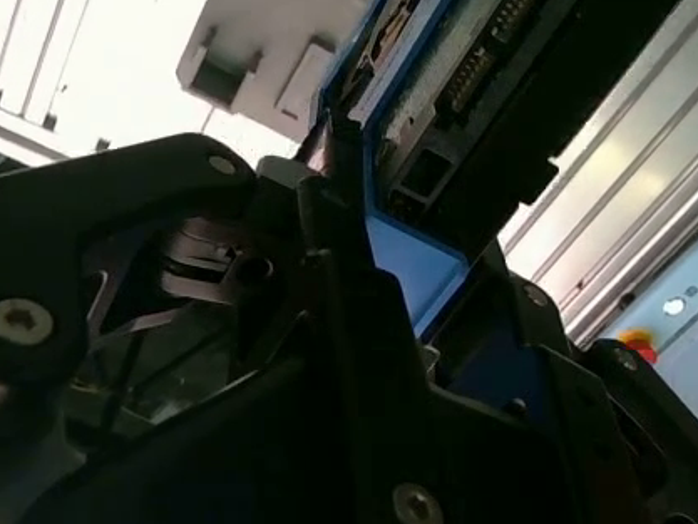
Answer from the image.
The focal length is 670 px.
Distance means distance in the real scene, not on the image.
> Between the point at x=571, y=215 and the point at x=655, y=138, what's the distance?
Approximately 8.5cm
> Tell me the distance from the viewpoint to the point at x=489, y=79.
Approximately 11.6cm
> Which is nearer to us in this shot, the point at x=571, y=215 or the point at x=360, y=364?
The point at x=360, y=364
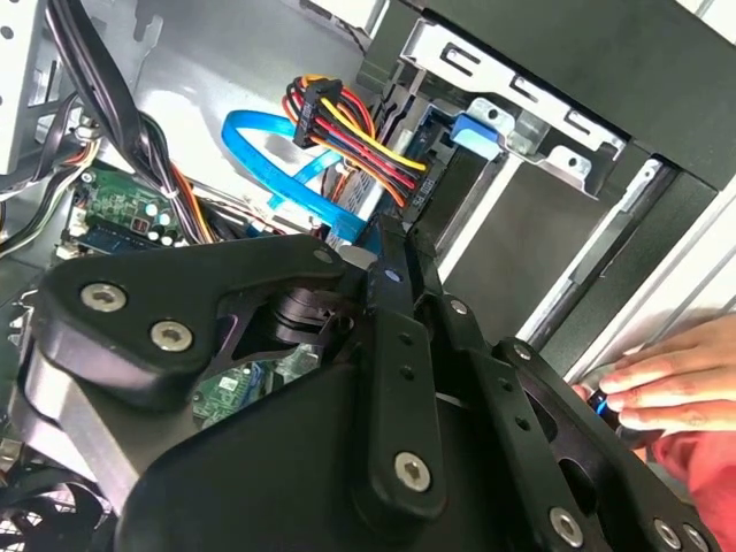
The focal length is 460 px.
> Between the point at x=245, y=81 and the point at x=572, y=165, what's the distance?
Approximately 21.2cm
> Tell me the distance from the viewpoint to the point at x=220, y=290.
Approximately 8.3cm
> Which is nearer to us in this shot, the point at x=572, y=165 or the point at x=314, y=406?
The point at x=314, y=406
